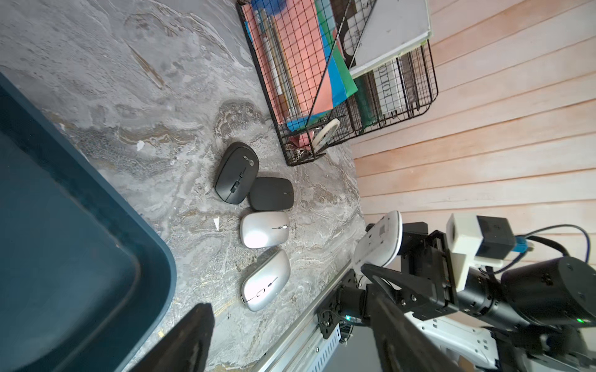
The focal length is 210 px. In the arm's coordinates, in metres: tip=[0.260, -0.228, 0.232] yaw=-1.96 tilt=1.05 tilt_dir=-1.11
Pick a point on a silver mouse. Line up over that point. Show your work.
Silver mouse: at (265, 282)
Where the gripper would land: (160, 275)
Gap right in the picture ≈ 0.166 m
Gap up in the picture ≈ -0.029 m
Picture right, in the arm's axes = (cos(yaw), sin(yaw)) = (cos(-1.96), sin(-1.96)) = (-0.379, -0.925)
Picture up, in the arm's axes = (-sin(yaw), cos(yaw)) = (0.925, -0.379)
Move = gap right × picture right + gap up × picture up = 0.166 × (-0.379, -0.925) + (-0.029) × (0.925, -0.379) = (-0.090, -0.143) m
Target = tip + move = (0.260, -0.228) + (-0.090, -0.143) = (0.170, -0.371) m
Length of the move = √((-0.090)² + (-0.143)²) = 0.169 m
Lined up to begin with (within 0.02 m)? 0.169 ≥ 0.02, so no
